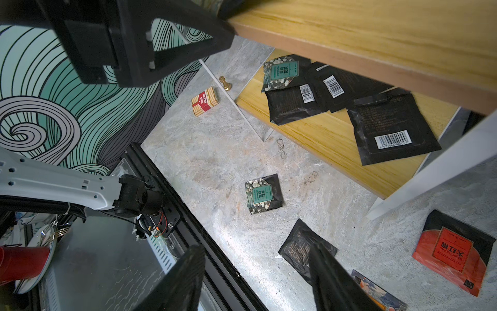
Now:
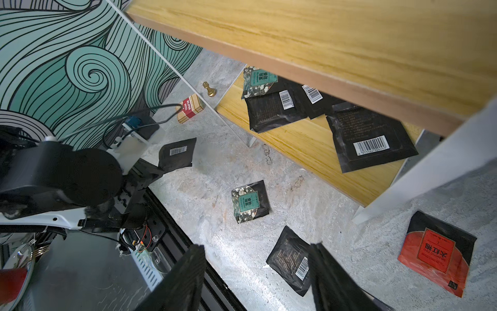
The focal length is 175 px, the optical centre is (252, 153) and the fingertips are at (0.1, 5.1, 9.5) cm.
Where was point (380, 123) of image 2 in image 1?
[402, 118]
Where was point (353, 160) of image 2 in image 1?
[373, 153]
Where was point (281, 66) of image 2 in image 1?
[326, 53]
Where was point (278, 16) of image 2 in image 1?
[321, 7]
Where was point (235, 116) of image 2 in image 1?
[255, 108]
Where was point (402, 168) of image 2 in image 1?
[424, 162]
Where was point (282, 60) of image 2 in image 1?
[328, 47]
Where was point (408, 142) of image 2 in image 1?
[431, 137]
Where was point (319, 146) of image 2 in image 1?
[339, 139]
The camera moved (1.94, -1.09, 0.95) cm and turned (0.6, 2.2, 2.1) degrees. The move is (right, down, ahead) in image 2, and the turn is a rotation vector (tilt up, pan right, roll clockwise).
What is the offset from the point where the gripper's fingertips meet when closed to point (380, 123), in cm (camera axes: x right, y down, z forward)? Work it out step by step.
Same point in image 1: (402, 118)
Lens distortion: small
Corrected for the turn = (402, 118) rotated by (-0.6, -2.2, -2.1) degrees = (389, 116)
Shift in x = 389 − 380 = 9 px, too small to triangulate
Depth by eye ≈ 21.4 cm
Right of the camera ≈ 15.6 cm
Down from the camera ≈ -3.4 cm
From the fingertips = (right, down, depth) − fingertips = (15.6, -3.4, 21.4) − (0.1, 5.1, 9.5) = (15.5, -8.5, 11.9) cm
Would closing now pinch that exact spot? no
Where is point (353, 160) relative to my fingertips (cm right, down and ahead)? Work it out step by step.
Same point in image 1: (373, 153)
Lens distortion: small, but non-square pixels can throw off triangulation
Depth by eye ≈ 21.2 cm
Right of the camera = (x − centre x) × depth / focal length = (353 − 252) × 21.2 / 175 = 12.2 cm
Down from the camera = (y − centre y) × depth / focal length = (160 − 153) × 21.2 / 175 = 0.8 cm
From the fingertips = (right, down, depth) − fingertips = (12.2, 0.8, 21.2) − (0.1, 5.1, 9.5) = (12.1, -4.3, 11.7) cm
Would closing now pinch that exact spot? no
